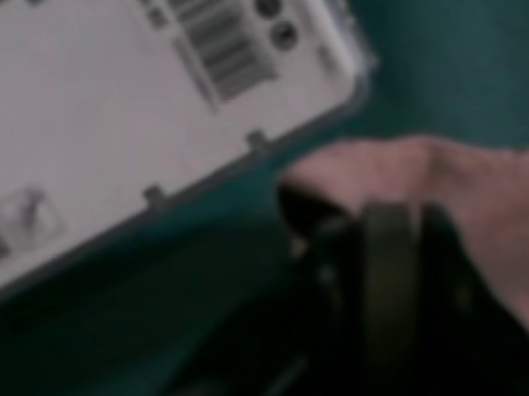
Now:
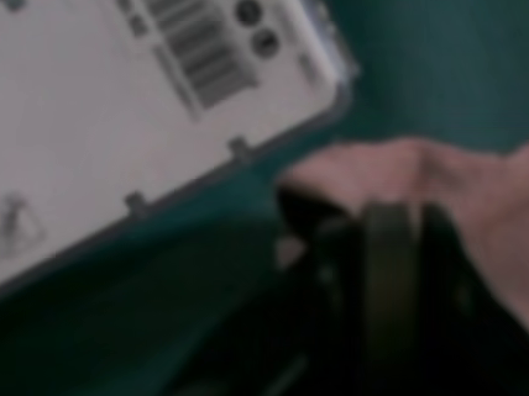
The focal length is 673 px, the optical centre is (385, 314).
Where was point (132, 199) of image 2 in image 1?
[151, 192]
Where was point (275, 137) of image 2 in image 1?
[293, 130]
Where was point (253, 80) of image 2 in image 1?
[272, 73]
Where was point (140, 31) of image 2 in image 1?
[159, 23]
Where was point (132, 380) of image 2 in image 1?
[150, 374]
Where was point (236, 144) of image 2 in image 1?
[254, 138]
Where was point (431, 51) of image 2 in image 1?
[451, 43]
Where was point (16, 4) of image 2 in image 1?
out of view
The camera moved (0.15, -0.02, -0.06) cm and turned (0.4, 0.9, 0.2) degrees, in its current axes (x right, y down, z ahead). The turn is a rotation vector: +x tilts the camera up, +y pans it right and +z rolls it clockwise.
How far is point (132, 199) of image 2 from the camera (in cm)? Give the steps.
Match in image 1: (151, 192)
Lens distortion: small
Corrected for the turn = (151, 192) rotated by (-0.4, -0.9, -0.2) degrees = (139, 197)
Parallax in x = 139 - 132 = 7 px, too small to triangulate
Depth ≈ 12.7 cm
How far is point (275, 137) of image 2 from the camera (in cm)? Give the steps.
Match in image 1: (293, 130)
Lens distortion: small
Corrected for the turn = (293, 130) rotated by (-0.4, -0.9, -0.2) degrees = (282, 135)
Parallax in x = 282 - 275 = 7 px, too small to triangulate
Depth ≈ 12.8 cm
